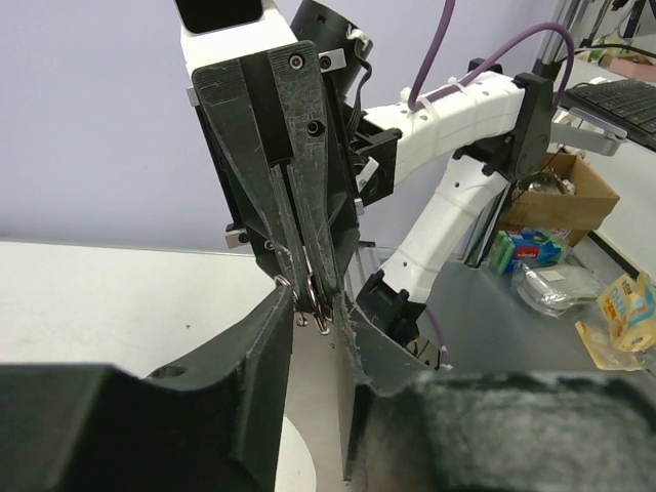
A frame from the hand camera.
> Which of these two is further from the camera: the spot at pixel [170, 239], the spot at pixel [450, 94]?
The spot at pixel [170, 239] sits farther back.
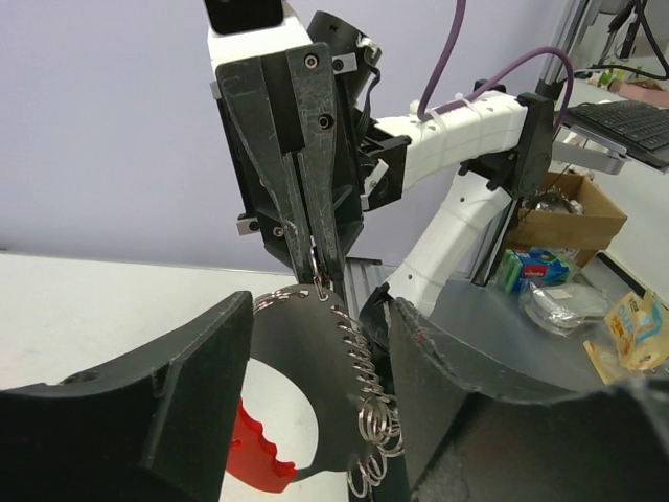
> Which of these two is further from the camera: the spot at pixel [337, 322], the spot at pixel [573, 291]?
The spot at pixel [573, 291] sits farther back.
